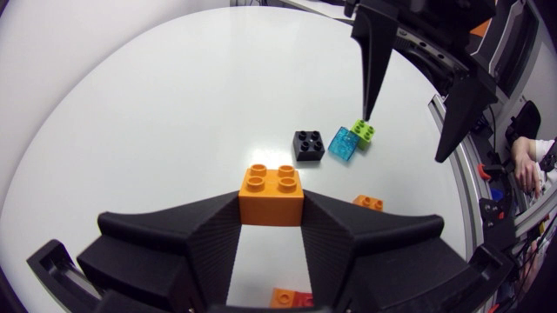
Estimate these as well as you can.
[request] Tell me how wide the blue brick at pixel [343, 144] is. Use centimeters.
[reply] 3.0cm
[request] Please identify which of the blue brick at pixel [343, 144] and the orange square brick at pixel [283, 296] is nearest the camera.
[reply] the orange square brick
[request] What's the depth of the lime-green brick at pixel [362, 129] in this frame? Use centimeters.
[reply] 25.0cm
